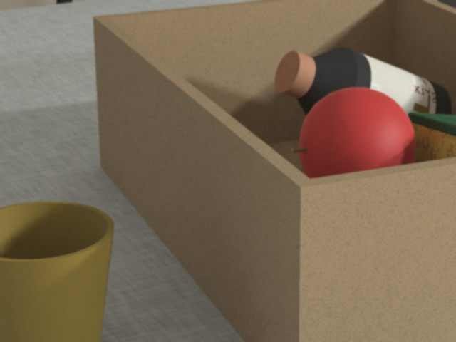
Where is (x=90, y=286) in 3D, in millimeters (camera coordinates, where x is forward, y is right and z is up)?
(627, -71, -60)

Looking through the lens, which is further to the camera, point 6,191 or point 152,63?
point 6,191

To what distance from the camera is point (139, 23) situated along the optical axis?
91.8 cm

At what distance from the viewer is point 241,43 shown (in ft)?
3.127

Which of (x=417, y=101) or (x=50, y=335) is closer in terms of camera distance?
(x=50, y=335)

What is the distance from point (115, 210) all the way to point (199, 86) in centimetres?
13.8

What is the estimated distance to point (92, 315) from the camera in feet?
2.096

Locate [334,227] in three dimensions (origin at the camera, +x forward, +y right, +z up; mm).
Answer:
(593, 52, -28)

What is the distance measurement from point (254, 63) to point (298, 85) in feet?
0.470

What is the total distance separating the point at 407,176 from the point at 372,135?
0.334ft

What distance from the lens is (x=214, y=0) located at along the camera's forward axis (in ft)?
4.932

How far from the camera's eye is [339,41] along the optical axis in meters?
0.984

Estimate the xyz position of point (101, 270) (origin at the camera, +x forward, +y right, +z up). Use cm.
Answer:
(63.2, -6.5, -5.1)

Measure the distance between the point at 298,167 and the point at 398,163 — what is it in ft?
0.783

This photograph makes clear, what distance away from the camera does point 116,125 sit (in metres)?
0.890

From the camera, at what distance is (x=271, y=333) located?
643mm

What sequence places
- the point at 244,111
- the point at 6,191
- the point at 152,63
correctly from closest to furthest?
the point at 152,63 < the point at 6,191 < the point at 244,111

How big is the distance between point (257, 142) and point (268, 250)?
57mm

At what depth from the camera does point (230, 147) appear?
665 mm

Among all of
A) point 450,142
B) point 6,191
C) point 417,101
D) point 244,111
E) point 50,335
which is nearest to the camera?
point 50,335

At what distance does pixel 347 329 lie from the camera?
24.26 inches

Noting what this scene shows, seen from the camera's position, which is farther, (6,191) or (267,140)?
(267,140)

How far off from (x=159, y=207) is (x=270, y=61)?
0.207m
